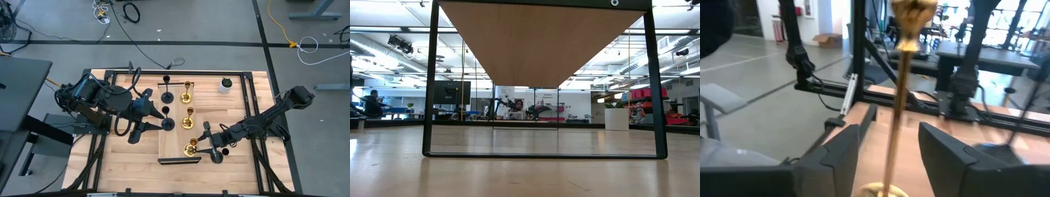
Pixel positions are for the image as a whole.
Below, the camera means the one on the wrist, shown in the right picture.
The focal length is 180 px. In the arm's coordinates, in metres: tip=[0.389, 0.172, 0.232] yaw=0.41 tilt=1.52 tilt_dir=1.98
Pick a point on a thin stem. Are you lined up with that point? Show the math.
Thin stem: pixel (899, 82)
Going straight down, the gripper lands at: (890, 129)
Gap right in the image ≈ 0.003 m
Gap up in the image ≈ 0.006 m
Image right, in the arm's axes = (cos(yaw), sin(yaw)) = (cos(0.41), sin(0.41)) = (0.917, 0.399)
Image up, in the arm's axes = (-sin(yaw), cos(yaw)) = (-0.399, 0.917)
Move = gap right · image right + gap up · image up = 0.003 · (0.917, 0.399) + 0.006 · (-0.399, 0.917) = (0.000, 0.007) m
Target = tip + move = (0.389, 0.172) + (0.000, 0.007) = (0.389, 0.179) m
Distance to move = √(0.000² + 0.007²) = 0.007 m
Lined up (within 0.02 m)? 0.007 < 0.02, so yes
